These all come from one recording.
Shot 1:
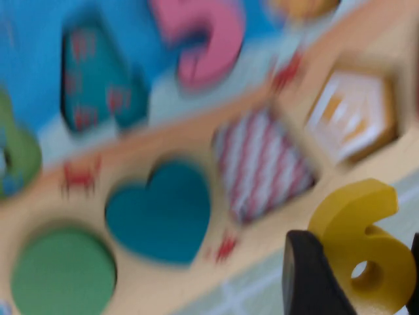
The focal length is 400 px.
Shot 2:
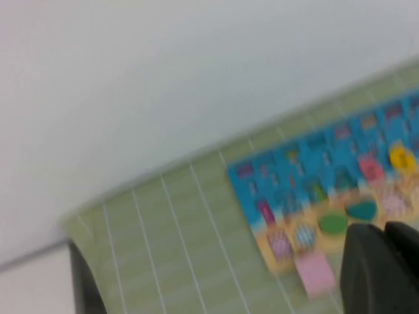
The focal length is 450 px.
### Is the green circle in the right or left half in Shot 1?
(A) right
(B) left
B

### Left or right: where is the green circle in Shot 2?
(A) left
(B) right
B

